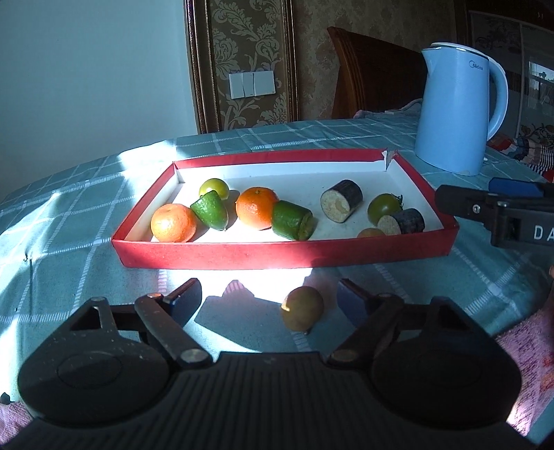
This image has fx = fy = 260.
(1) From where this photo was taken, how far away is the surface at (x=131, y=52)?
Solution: Around 0.596 metres.
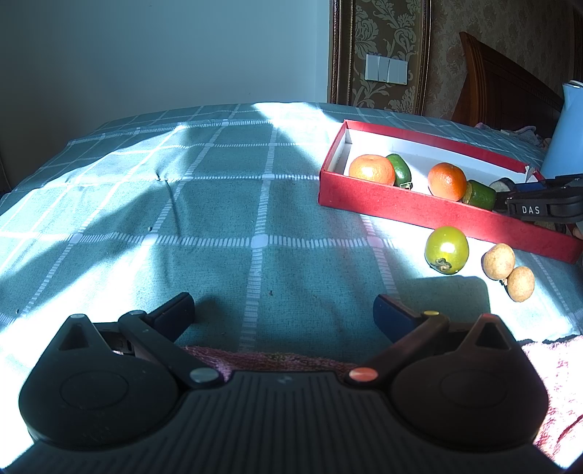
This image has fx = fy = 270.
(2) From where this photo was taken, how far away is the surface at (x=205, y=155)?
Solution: Around 0.340 metres.
